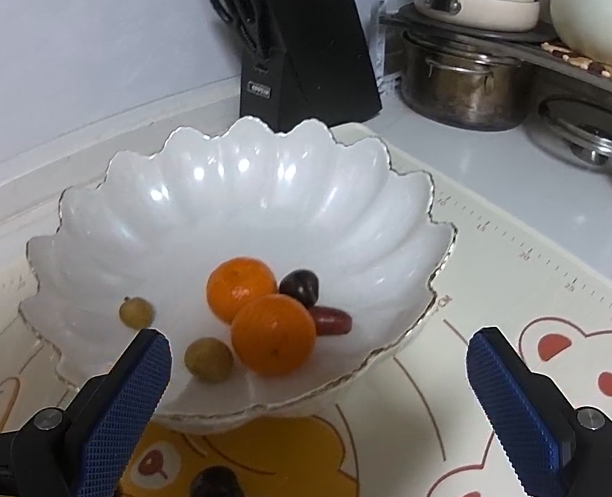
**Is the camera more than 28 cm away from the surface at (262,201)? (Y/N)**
Y

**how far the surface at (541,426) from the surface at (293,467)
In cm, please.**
Close to 17 cm.

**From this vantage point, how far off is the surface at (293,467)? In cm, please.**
21 cm, roughly.

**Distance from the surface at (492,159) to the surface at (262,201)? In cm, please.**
I get 28 cm.

